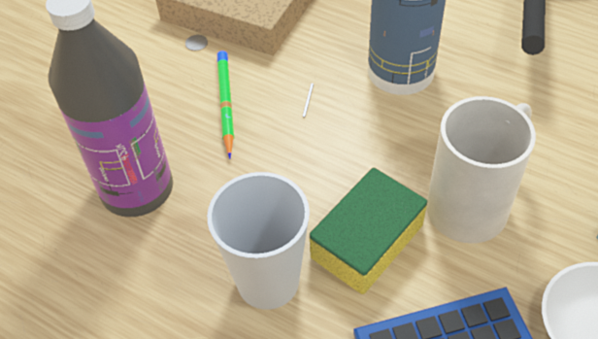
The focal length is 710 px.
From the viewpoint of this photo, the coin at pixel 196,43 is 77.9 centimetres away.
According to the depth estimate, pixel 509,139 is 59.2 centimetres from the camera.
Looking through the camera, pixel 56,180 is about 67.6 centimetres away.
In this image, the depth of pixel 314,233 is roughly 58.5 centimetres.
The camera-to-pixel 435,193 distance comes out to 60.2 centimetres.
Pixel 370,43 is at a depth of 70.6 centimetres.
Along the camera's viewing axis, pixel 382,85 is 72.5 centimetres out.
